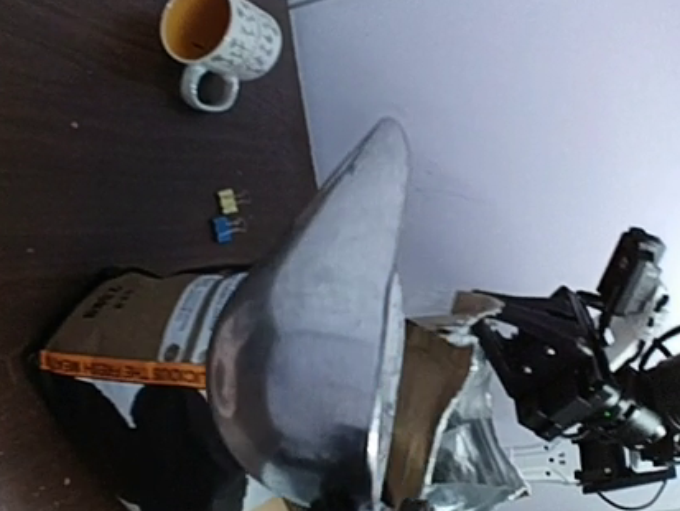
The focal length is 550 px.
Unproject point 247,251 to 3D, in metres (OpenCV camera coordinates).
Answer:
(-0.108, -0.005, 0.643)

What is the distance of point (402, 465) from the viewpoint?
25.0 cm

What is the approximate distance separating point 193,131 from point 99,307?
0.27 meters

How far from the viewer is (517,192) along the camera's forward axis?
842 mm

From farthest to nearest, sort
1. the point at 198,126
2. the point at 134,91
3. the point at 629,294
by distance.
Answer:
the point at 198,126 > the point at 134,91 > the point at 629,294

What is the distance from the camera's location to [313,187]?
86.3 cm

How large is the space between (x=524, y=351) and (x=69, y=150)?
366 millimetres

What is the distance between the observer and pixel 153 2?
0.51 meters

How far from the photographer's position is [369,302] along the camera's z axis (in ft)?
0.31

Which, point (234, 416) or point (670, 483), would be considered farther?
point (670, 483)

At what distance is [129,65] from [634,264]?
450mm

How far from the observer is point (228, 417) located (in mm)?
92

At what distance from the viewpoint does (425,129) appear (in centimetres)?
88.1

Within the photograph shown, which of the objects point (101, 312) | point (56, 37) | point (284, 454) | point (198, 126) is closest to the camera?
point (284, 454)

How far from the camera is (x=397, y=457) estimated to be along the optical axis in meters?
0.25

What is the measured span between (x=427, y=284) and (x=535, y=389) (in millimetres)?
549

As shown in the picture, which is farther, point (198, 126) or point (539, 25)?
point (539, 25)

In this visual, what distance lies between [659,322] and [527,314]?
0.09 m

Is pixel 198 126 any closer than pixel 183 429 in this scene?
No

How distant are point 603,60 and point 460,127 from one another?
10.35 inches

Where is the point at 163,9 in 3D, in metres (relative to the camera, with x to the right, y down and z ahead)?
(-0.189, -0.258, 0.528)

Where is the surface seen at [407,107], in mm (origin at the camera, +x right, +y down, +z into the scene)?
(110, -242, 887)

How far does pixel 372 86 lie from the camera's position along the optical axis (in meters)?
0.90
